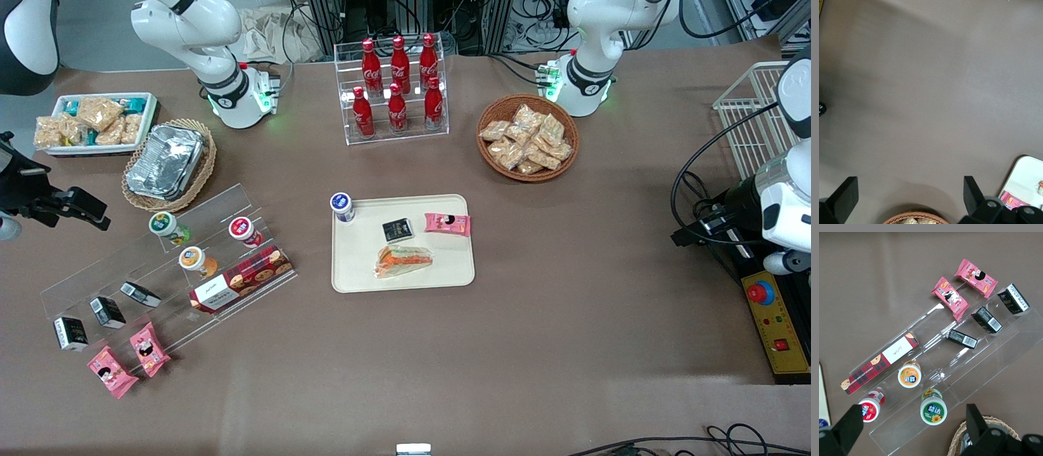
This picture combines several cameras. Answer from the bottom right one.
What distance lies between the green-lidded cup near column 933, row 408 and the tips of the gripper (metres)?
0.223 metres
